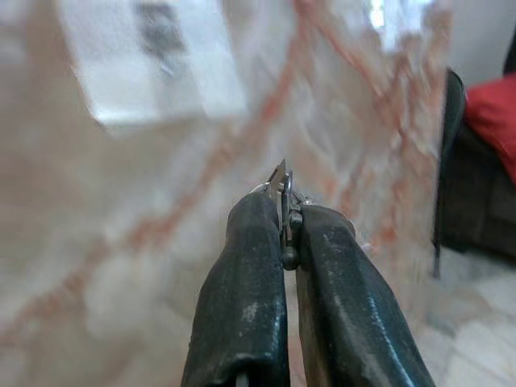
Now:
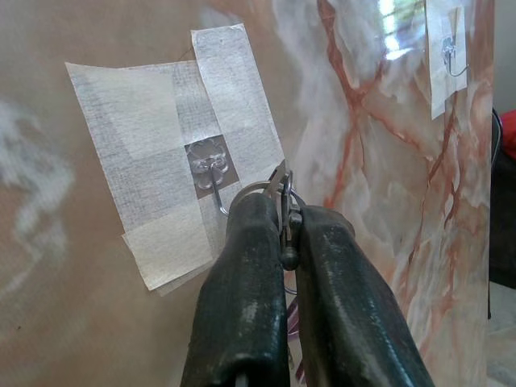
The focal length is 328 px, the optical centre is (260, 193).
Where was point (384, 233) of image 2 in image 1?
[327, 147]
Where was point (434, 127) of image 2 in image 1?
[383, 60]
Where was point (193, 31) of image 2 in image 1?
out of view
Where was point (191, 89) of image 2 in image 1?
out of view
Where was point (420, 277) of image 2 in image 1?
[362, 201]
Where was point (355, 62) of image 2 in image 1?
out of view
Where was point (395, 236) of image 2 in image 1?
[338, 153]
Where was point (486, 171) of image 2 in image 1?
[436, 121]
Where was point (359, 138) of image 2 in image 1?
[306, 48]
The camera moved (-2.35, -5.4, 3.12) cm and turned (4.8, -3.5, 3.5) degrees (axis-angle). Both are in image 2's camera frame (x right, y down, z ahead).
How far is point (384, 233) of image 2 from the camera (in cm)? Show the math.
Match in image 1: (327, 147)
Lens distortion: small
Corrected for the turn = (327, 147) rotated by (-4.8, 3.5, -3.5) degrees = (345, 170)
Disparity in y = 170 - 233 = -63 px
Pixels from centre = 170 - 193 = -23 px
Depth = (focal length * move down - pixels from centre * move ahead) / disparity = (328 * (-5.4) - (-23) * 3.12) / (-63) = (-1771.2 - (-71.76)) / (-63) = -1699.44 / (-63) = 27.0 cm
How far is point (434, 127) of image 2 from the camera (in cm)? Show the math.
Match in image 1: (383, 60)
Lens distortion: small
Corrected for the turn = (383, 60) rotated by (-4.8, 3.5, -3.5) degrees = (395, 81)
Disparity in y = 81 - 127 = -46 px
Pixels from centre = 81 - 193 = -112 px
Depth = (focal length * move down - pixels from centre * move ahead) / disparity = (328 * (-5.4) - (-112) * 3.12) / (-46) = (-1771.2 - (-349.44)) / (-46) = -1421.76 / (-46) = 30.9 cm
